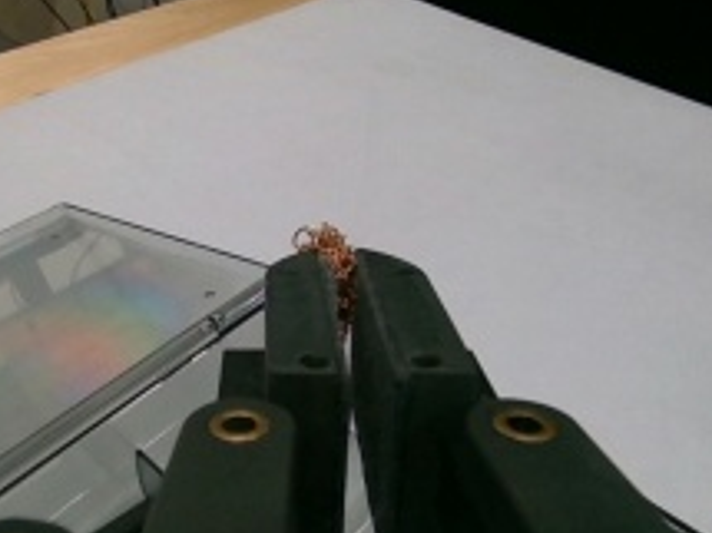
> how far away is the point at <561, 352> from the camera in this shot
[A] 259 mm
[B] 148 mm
A
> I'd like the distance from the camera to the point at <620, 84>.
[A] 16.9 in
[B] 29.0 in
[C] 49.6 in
A
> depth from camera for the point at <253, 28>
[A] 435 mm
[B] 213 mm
A
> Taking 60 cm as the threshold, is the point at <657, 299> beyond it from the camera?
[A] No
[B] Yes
A
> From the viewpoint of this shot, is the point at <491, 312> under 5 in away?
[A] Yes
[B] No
B
